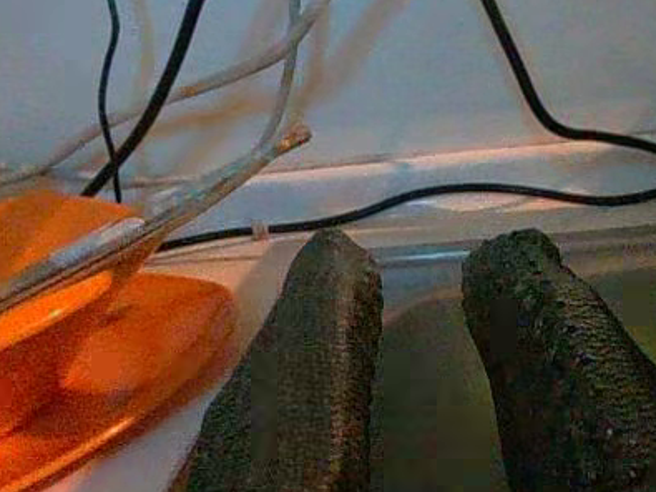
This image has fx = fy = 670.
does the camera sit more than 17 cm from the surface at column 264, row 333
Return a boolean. false
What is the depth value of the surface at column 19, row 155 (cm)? 44.9 cm
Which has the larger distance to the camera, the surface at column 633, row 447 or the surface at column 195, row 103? the surface at column 195, row 103
